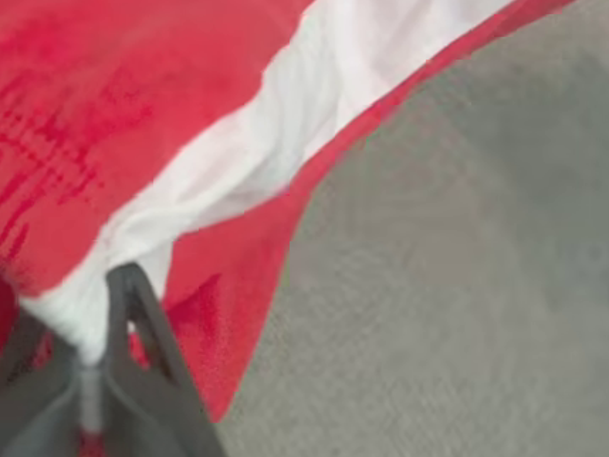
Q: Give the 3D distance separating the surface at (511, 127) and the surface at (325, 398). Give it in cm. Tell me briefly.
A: The surface at (325, 398) lies at a distance from the surface at (511, 127) of about 16.4 cm.
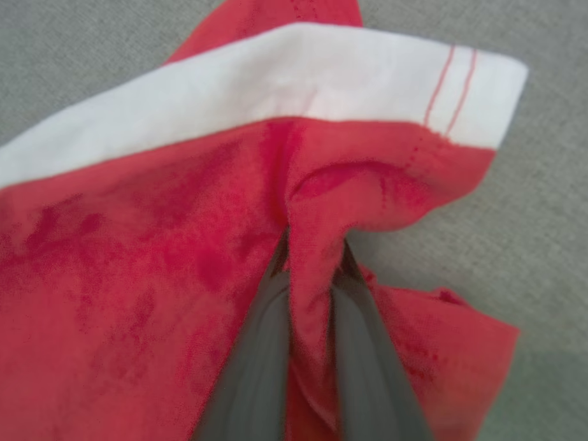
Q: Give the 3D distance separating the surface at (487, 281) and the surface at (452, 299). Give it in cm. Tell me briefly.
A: The surface at (452, 299) lies at a distance from the surface at (487, 281) of about 1.5 cm.
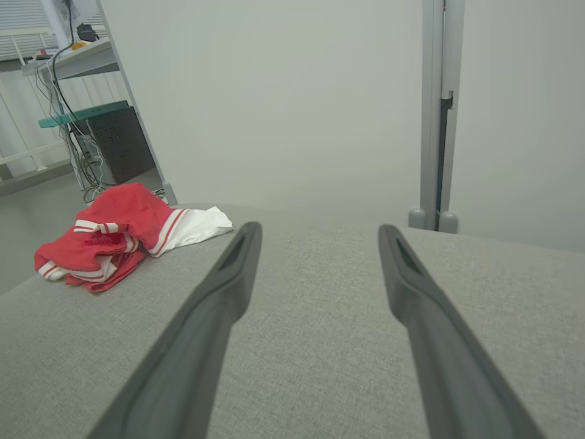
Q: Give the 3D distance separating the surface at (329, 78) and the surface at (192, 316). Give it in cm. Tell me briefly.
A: The surface at (192, 316) lies at a distance from the surface at (329, 78) of about 67.8 cm.
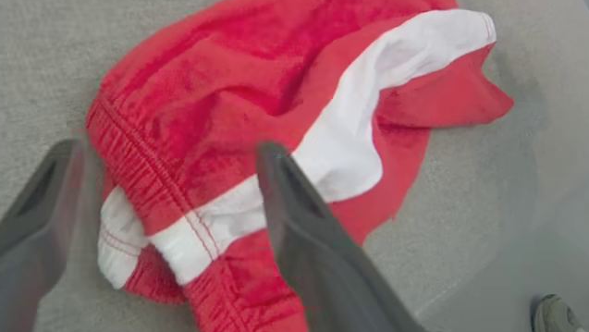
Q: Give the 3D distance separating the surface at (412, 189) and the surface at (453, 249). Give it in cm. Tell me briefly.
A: The surface at (453, 249) lies at a distance from the surface at (412, 189) of about 4.8 cm.
